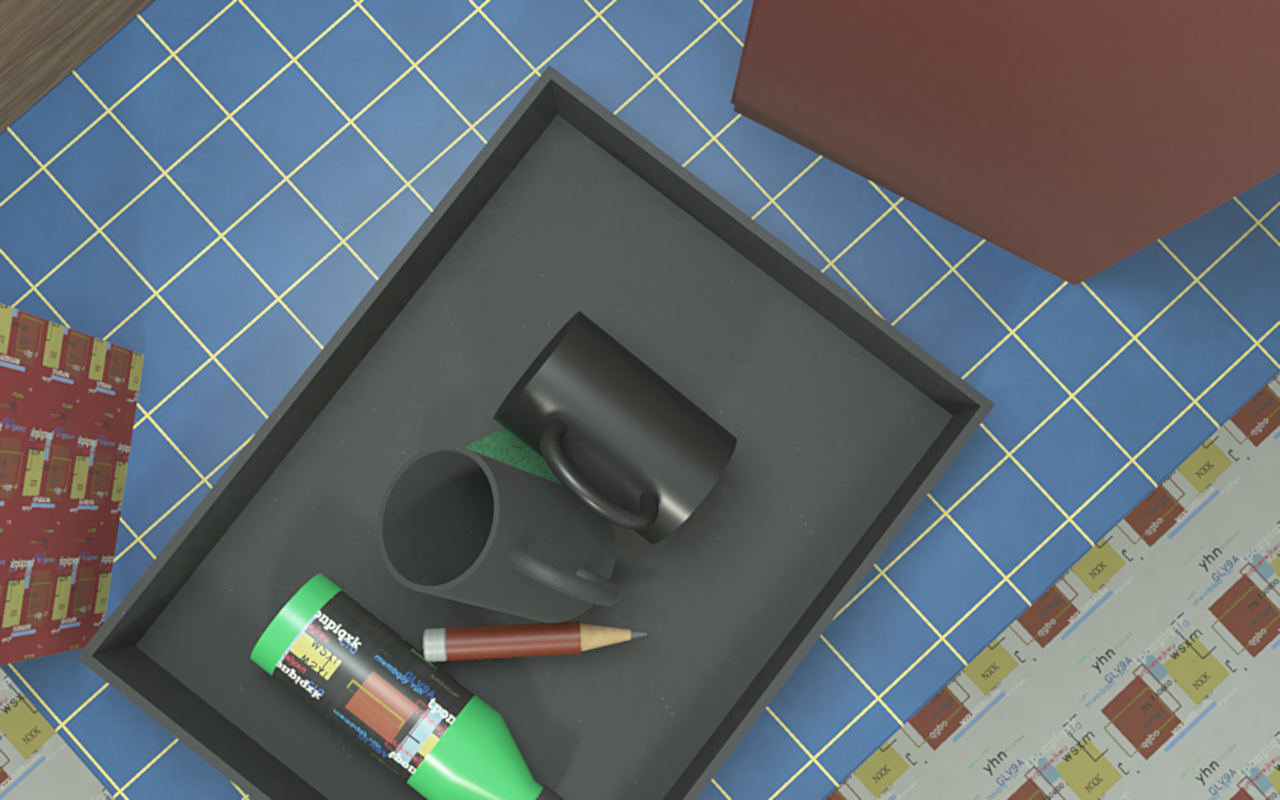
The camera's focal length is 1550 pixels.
Along the viewing direction, how far away is the marker near (520, 640), in cm?
Answer:
83.7 cm.
I'd like the distance from the camera to point (796, 371). Give it in cm.
Answer:
89.5 cm.
Which is closer to where the photo was taken from, the mug near (616, 431) or point (919, 5)?
Answer:
Point (919, 5).
Find the distance between the mug near (616, 431) and the marker near (520, 640). Give it in cm.
Answer:
13.6 cm.
Please compute the straight-line distance between point (590, 447) and point (919, 5). Give it in cm.
Answer:
27.7 cm.
Need to know if point (590, 447) is further from the camera than point (359, 62).
Answer:
No.
Estimate how far from the lens point (513, 636) is. Give it in cm.
Answer:
83.8 cm.
I'd like the distance from the camera to point (257, 723). Give it in cm.
Answer:
87.7 cm.
